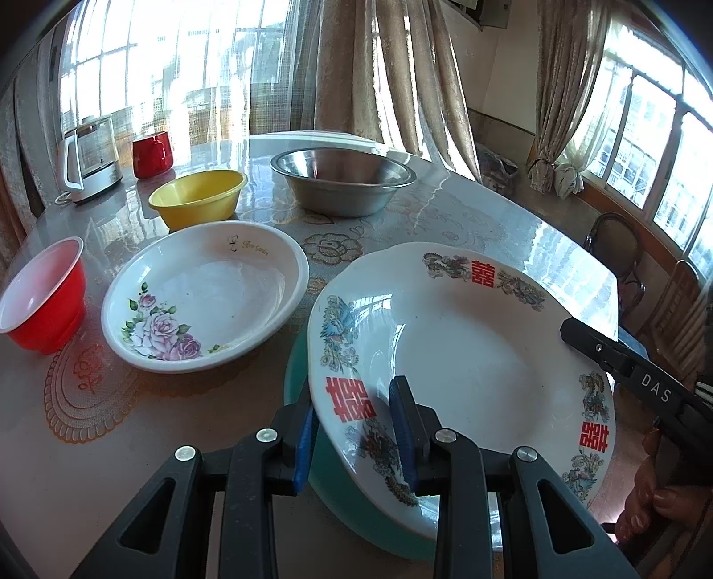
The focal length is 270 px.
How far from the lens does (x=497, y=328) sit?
0.172 metres

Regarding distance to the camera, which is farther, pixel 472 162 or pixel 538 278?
pixel 472 162

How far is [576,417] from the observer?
0.375 ft

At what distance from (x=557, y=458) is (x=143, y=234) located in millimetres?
420

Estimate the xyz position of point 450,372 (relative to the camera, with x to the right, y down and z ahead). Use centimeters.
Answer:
(5.7, 3.6, 15.1)

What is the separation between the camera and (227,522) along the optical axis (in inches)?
1.59

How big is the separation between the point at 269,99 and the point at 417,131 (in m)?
0.621

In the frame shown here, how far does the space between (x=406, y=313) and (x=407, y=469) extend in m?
0.105

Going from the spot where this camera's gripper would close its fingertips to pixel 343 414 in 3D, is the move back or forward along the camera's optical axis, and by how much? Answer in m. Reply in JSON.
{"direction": "back", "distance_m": 0.035}

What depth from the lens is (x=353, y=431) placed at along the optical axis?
9.2 centimetres

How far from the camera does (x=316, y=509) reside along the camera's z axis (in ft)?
0.332

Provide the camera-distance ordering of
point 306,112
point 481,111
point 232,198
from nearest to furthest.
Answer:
point 232,198, point 306,112, point 481,111

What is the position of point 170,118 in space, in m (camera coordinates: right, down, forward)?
(-0.663, -0.697, 0.638)

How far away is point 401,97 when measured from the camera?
82.7cm

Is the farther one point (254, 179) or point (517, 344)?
point (254, 179)

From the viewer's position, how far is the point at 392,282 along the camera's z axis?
0.533 ft

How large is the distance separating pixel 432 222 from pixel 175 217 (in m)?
0.296

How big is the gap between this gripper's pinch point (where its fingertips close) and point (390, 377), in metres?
0.020

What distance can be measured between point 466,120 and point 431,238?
52.79 inches

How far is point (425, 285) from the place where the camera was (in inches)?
6.81

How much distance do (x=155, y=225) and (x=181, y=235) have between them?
0.112m

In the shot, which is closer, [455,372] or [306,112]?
[455,372]

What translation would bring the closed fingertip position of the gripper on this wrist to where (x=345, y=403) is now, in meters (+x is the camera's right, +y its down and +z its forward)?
(-0.003, 0.001, -0.030)

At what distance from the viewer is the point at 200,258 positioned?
20.9 cm

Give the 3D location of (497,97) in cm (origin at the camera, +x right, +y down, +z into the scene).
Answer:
(121.6, -180.2, 153.5)

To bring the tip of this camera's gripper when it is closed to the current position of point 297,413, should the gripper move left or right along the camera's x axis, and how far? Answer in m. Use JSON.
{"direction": "left", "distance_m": 0.018}

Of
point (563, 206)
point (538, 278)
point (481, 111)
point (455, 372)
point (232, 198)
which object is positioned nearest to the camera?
point (455, 372)
